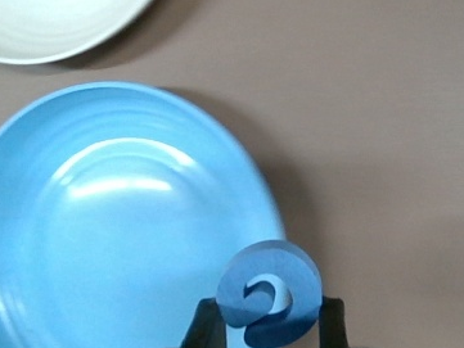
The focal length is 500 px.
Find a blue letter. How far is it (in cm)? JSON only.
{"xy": [270, 295], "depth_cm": 14.5}
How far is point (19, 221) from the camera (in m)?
0.292
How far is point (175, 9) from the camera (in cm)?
28.5
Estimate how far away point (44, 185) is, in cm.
29.1
